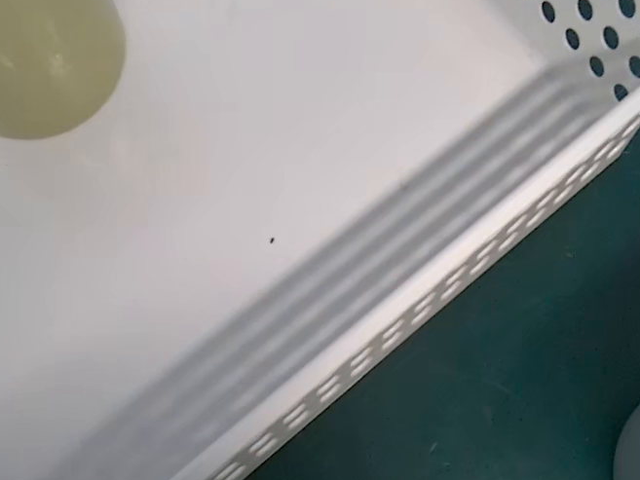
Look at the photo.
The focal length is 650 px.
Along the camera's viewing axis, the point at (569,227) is 11 in out.
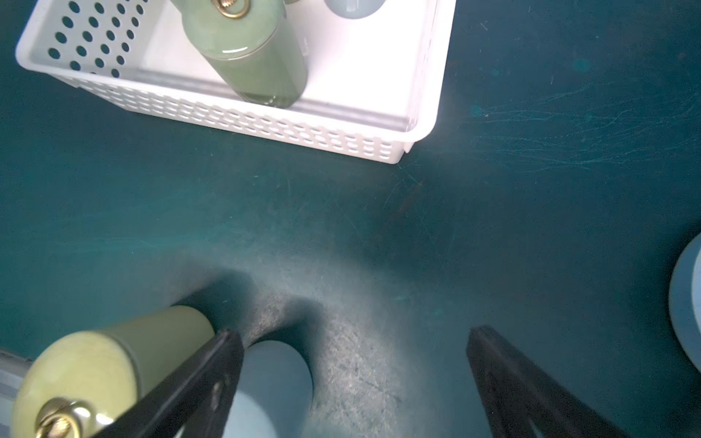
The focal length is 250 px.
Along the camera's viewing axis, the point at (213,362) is 3 in out.
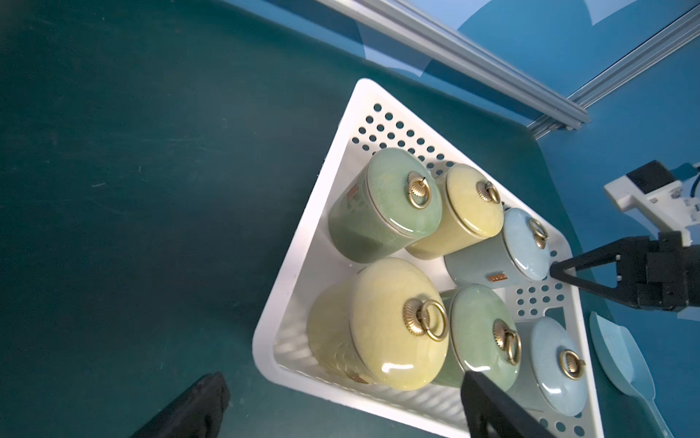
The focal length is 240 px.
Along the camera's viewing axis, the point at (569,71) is 19 in out.
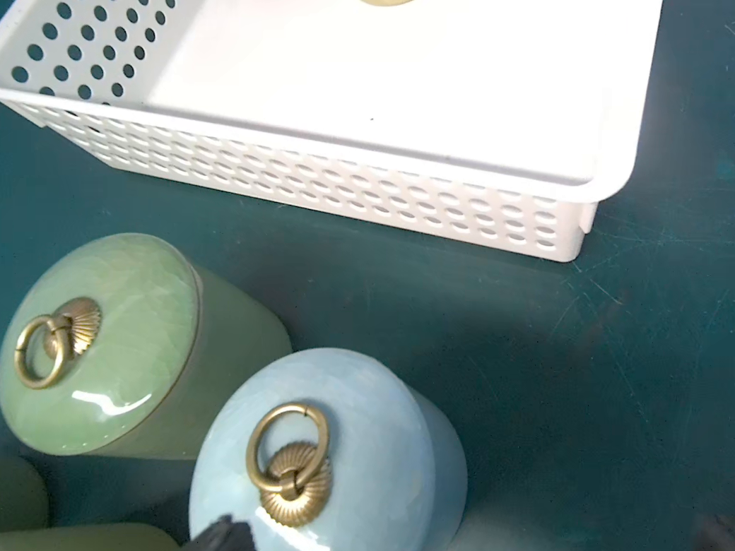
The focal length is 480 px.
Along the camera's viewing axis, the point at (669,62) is 10 in out.
